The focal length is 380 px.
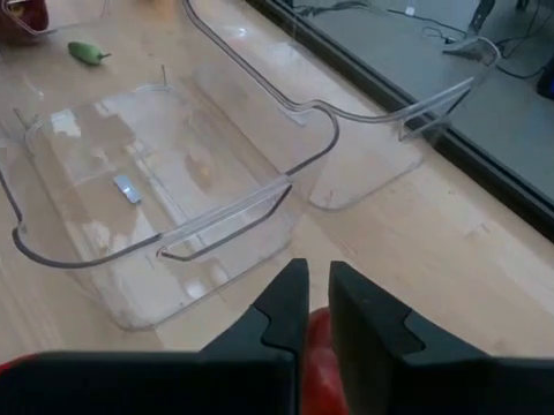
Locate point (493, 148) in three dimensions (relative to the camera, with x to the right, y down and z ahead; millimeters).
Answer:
(1008, -276, 1708)

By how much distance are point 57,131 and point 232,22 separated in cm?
26.5

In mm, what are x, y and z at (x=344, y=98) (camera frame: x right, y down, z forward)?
(73, -118, 404)

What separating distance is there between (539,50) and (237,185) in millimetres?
2822

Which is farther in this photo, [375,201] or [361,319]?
[375,201]

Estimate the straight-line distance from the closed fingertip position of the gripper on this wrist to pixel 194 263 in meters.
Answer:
0.180

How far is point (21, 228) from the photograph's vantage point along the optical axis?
0.274 metres

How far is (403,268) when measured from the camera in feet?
0.935

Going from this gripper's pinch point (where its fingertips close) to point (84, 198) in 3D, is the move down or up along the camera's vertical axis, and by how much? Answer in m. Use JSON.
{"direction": "up", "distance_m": 0.026}

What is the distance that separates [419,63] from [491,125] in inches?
22.23

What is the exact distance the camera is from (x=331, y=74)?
431 millimetres

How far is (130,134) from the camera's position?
1.132 ft

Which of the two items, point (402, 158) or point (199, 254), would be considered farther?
point (402, 158)

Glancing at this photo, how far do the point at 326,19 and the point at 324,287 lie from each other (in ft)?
8.015

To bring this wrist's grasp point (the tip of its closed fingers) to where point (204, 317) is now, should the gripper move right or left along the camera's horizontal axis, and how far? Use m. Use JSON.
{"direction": "left", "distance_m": 0.061}

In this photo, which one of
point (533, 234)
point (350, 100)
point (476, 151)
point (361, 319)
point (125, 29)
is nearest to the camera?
point (361, 319)

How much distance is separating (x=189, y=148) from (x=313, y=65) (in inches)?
7.63

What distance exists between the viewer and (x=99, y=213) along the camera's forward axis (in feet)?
0.952

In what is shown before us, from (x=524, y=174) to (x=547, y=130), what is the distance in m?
0.421

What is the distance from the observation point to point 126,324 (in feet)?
0.791

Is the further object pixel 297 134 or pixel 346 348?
pixel 297 134

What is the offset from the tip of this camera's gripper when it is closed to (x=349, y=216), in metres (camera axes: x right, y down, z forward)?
(0.047, -0.012, 0.201)

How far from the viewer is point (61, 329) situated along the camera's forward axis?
23.6 cm

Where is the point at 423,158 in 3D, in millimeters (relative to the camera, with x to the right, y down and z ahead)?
(142, -48, 359)

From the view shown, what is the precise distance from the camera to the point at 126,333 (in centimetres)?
23.8

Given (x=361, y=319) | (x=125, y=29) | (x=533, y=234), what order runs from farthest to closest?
(x=125, y=29)
(x=533, y=234)
(x=361, y=319)

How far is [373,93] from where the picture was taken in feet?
1.338
